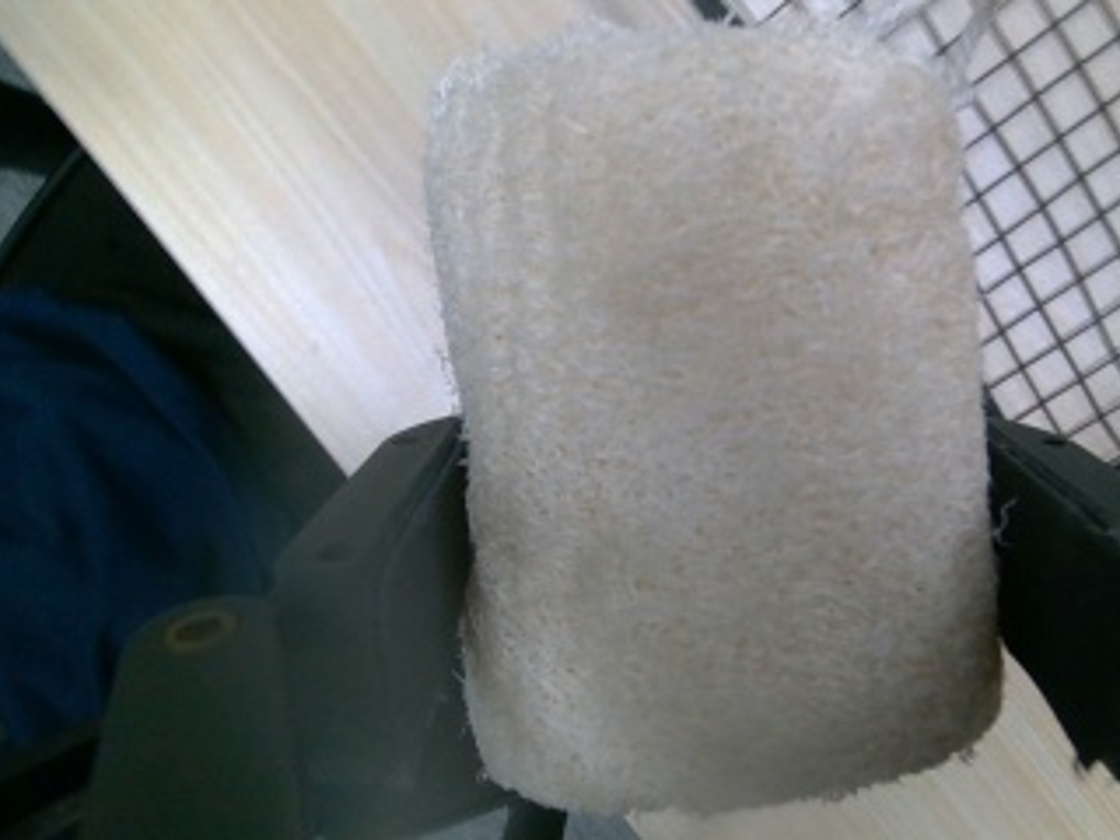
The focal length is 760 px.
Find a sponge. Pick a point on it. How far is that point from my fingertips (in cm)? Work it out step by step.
Where the fingertips would meet: at (710, 463), depth ≈ 11.2 cm
Sponge: at (715, 404), depth ≈ 7.2 cm
Forward = object depth - fingertip depth = 7.2 - 11.2 = -4.0 cm
Right of the fingertips ≈ -0.3 cm
Down from the fingertips ≈ -0.8 cm
Distance = √(forward² + right² + down²) = √((-4.0)² + (-0.3)² + (-0.8)²) = 4.1 cm
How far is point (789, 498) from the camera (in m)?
0.074
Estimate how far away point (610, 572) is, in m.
0.075
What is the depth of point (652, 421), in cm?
7.2
